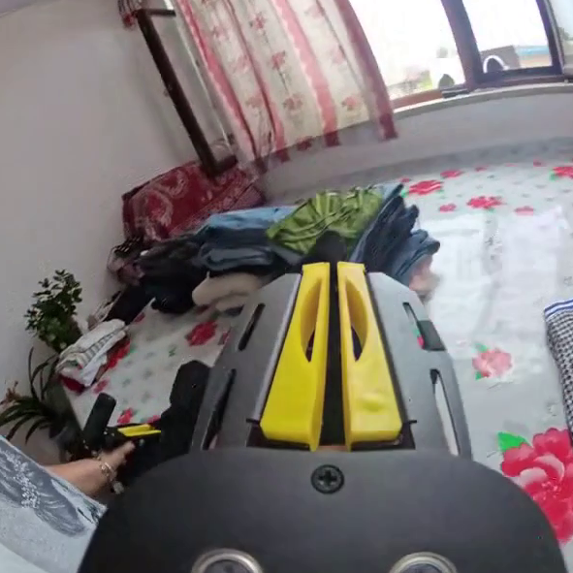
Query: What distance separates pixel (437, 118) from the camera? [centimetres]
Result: 140.0 centimetres
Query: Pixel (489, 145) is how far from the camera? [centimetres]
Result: 134.5 centimetres
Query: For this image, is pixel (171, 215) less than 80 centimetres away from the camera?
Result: nope
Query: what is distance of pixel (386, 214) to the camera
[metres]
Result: 0.725 metres
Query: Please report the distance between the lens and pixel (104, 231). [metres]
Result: 1.907 metres
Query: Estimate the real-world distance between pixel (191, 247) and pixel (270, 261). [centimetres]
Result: 46.1 centimetres
